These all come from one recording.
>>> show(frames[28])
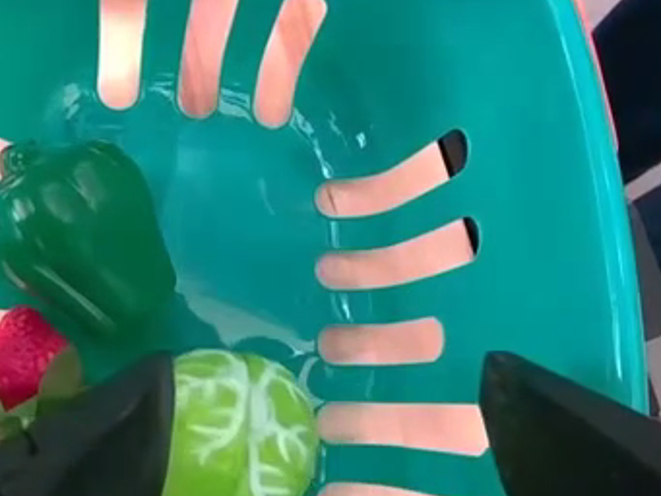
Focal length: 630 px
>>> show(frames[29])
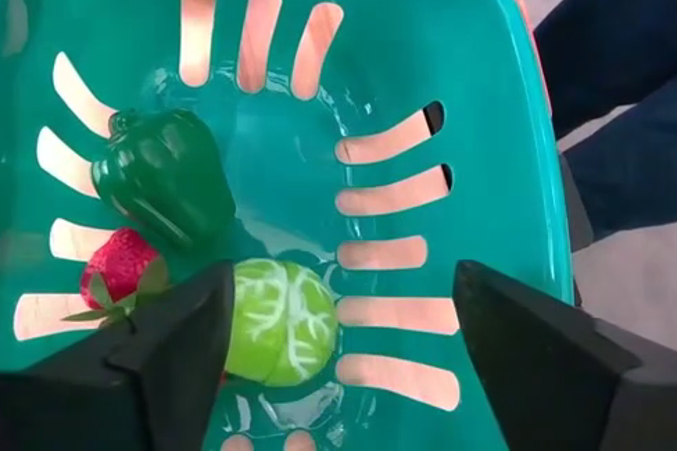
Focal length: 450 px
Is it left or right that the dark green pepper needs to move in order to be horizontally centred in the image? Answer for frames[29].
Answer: right
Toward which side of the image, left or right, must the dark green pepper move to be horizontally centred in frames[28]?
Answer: right
